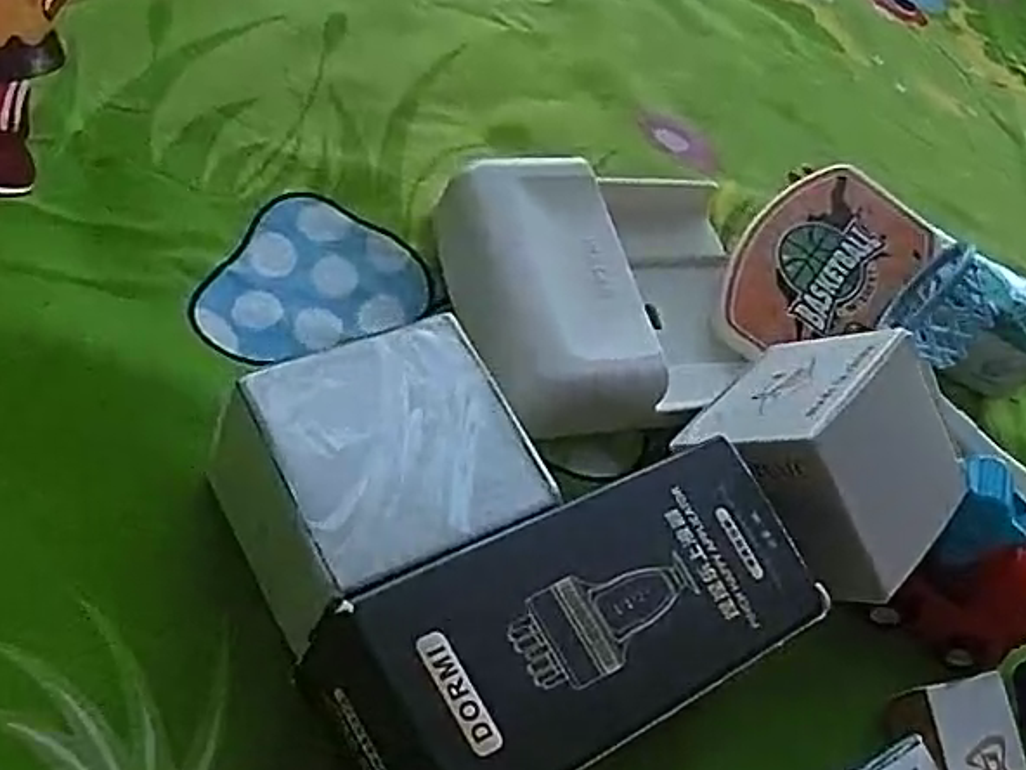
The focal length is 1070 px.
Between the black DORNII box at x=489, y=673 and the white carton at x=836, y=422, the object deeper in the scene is the white carton.
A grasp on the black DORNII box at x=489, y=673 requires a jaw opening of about 3.8 cm.
